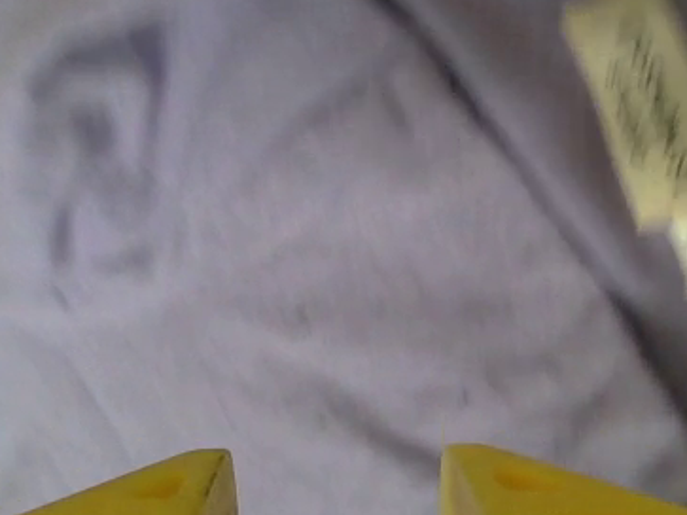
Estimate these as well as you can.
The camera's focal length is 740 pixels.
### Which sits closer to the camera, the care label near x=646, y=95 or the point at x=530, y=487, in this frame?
the point at x=530, y=487

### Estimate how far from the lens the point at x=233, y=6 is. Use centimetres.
approx. 15.9 centimetres

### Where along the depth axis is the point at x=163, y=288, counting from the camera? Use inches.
approx. 7.6 inches

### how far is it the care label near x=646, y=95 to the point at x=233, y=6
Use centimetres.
approx. 8.8 centimetres

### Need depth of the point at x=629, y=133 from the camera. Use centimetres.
approx. 12.7 centimetres

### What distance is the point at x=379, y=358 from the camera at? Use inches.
approx. 6.6 inches

